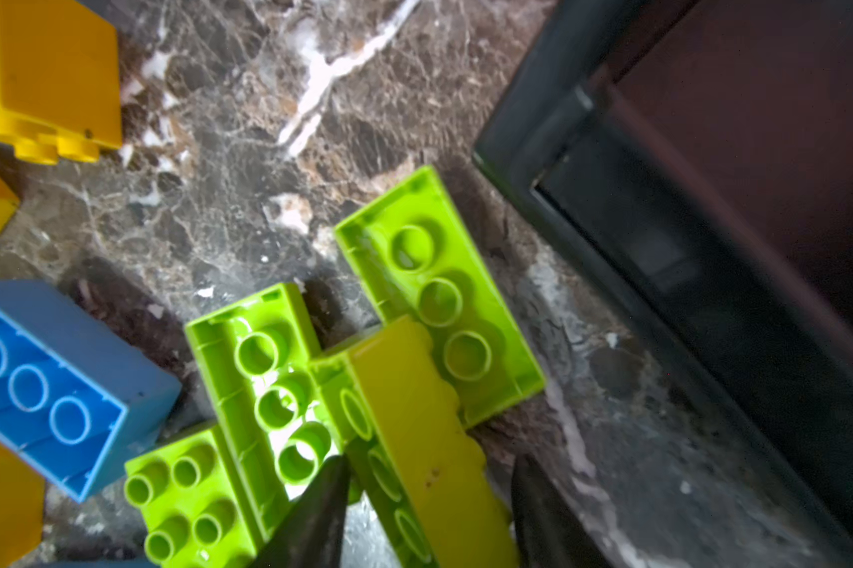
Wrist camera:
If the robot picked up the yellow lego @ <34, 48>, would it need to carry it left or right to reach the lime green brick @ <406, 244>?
right
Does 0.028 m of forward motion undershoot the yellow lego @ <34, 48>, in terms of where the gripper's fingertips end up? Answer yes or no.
yes
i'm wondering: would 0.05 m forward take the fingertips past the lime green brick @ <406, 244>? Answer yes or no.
yes
